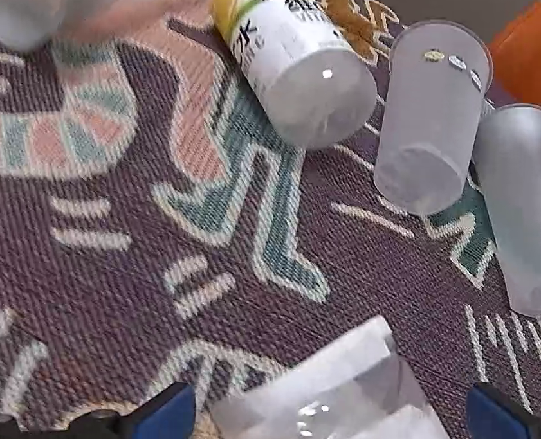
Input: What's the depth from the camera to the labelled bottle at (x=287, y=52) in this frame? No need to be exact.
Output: 24 centimetres
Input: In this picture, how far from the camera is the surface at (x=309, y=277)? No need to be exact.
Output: 23 centimetres
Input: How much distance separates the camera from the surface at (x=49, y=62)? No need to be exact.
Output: 23 centimetres
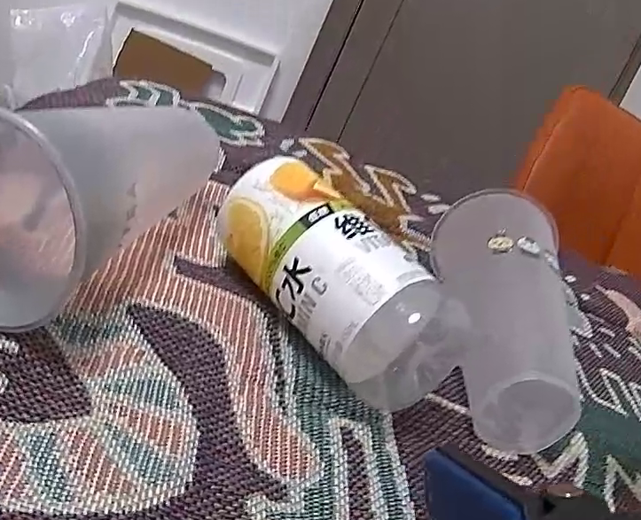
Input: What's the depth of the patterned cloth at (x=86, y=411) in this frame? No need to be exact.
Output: 22 centimetres
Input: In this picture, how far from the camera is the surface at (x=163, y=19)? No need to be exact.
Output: 158 centimetres
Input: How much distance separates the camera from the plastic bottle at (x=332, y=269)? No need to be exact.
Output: 28 centimetres
